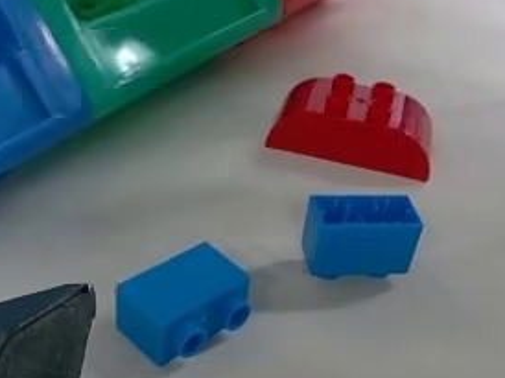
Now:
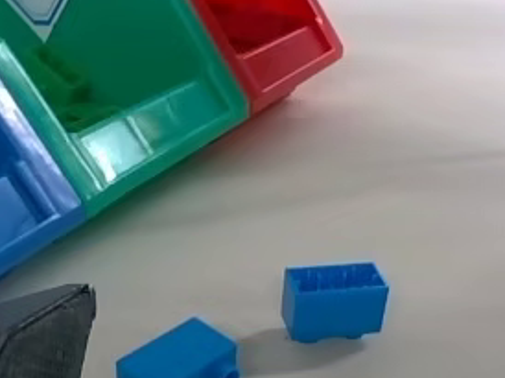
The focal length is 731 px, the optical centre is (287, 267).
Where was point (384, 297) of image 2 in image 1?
[416, 236]
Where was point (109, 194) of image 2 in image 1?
[120, 95]
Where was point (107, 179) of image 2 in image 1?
[119, 78]
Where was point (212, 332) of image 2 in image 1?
[224, 261]
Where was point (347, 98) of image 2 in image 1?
[393, 4]
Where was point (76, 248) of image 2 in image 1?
[82, 151]
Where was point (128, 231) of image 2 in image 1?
[140, 136]
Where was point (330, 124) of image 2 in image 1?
[370, 33]
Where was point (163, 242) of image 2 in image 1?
[177, 152]
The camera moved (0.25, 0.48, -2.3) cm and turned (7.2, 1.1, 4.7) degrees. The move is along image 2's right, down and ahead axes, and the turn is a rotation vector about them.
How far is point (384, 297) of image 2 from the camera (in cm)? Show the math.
In image 1: (416, 236)
Lens distortion: small
Without the rotation = (416, 236) rotated by (-7.2, -1.1, -4.7) degrees = (403, 318)
Disparity in y = 318 - 297 = 21 px
Pixels from centre = 318 - 267 = 51 px
Depth = (focal length * move down - pixels from centre * move ahead) / disparity = (731 * 0.48 - 51 * (-2.3)) / 21 = (350.88 - (-117.3)) / 21 = 468.18 / 21 = 22.3 cm
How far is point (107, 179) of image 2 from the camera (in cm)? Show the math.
In image 1: (119, 78)
Lens distortion: small
Without the rotation = (119, 78) rotated by (-7.2, -1.1, -4.7) degrees = (97, 187)
Disparity in x = 97 - 107 = -10 px
Pixels from centre = 97 - 287 = -190 px
Depth = (focal length * move right - pixels from centre * move ahead) / disparity = (731 * 0.25 - (-190) * (-2.3)) / (-10) = (182.75 - 437) / (-10) = -254.25 / (-10) = 25.4 cm
